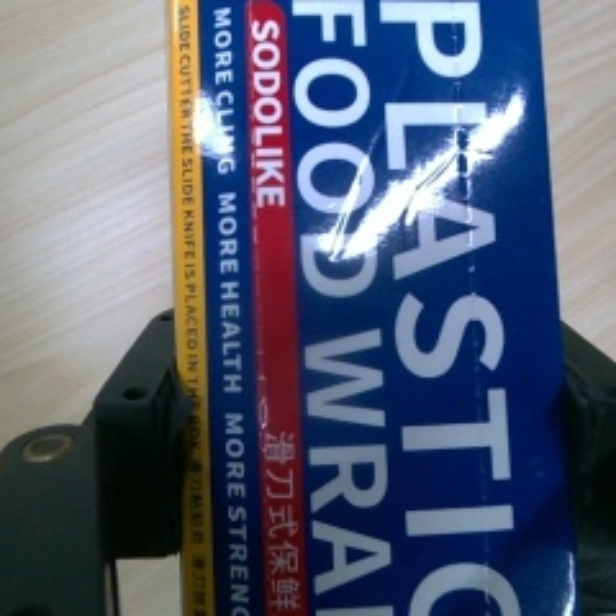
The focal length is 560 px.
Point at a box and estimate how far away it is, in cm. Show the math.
Location: (368, 288)
Edge pixels: (178, 312), (555, 301)
Size in pixels = sqrt((555 - 178)**2 + (312 - 301)**2) = 377 px
True size ~ 5.5 cm
Distance = focal length * true size / size in pixels = 560 * 5.5 / 377 = 8.2 cm
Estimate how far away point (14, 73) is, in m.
0.271
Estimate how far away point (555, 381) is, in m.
0.080
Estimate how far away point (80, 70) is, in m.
0.278
